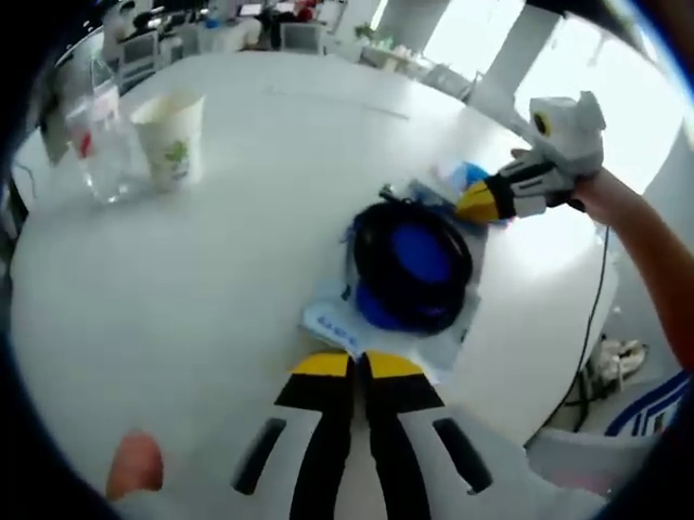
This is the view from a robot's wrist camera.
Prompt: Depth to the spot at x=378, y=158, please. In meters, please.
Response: roughly 0.279 meters

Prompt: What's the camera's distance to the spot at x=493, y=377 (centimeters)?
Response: roughly 15.5 centimeters

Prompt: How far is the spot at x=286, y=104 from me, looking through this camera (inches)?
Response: roughly 12.2 inches

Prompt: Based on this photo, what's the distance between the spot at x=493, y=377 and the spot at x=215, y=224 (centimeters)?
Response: roughly 26.9 centimeters

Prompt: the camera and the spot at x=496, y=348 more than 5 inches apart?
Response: yes

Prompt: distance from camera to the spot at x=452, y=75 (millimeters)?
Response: roughly 1855 millimeters

